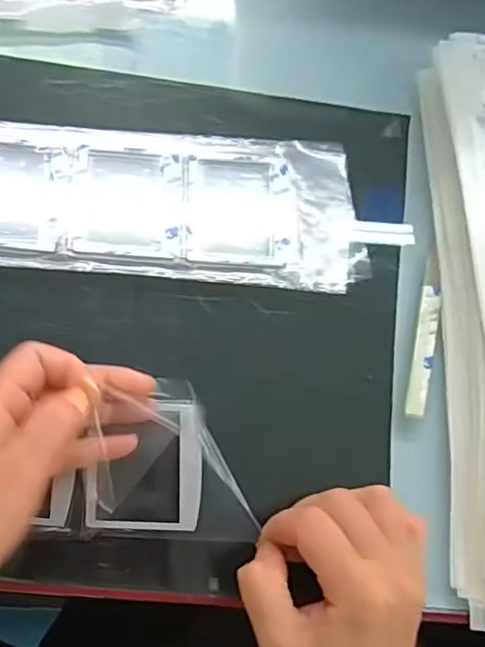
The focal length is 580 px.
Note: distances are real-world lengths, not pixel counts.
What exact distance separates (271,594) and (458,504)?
12.5 cm

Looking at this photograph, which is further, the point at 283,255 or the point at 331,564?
the point at 283,255

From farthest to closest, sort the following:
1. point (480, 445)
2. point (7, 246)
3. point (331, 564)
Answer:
point (480, 445) → point (7, 246) → point (331, 564)

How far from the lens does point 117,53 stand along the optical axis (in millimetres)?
366

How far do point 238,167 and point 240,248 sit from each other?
1.99 inches

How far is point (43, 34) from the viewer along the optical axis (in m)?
0.356

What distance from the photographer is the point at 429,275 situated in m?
0.378

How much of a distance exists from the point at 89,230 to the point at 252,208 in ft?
0.315

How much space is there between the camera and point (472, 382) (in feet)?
1.151

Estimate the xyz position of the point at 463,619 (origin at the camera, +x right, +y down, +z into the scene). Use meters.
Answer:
(0.112, 0.161, 0.334)

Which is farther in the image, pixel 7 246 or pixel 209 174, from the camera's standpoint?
pixel 209 174

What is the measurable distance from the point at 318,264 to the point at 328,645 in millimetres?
199

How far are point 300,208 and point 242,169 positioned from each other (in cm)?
4.1

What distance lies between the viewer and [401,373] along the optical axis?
35.9 cm

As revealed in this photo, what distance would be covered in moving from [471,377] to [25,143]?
284 millimetres

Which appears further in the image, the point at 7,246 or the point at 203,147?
the point at 203,147

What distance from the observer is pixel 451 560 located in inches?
13.26

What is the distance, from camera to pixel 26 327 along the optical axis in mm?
310

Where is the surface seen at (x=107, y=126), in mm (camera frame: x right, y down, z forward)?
(-86, -118, 349)

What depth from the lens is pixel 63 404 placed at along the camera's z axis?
240 millimetres

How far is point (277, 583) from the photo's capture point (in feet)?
0.900

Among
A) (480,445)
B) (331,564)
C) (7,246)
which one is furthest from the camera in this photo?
(480,445)

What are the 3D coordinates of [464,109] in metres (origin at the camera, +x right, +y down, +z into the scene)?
(0.117, -0.119, 0.379)
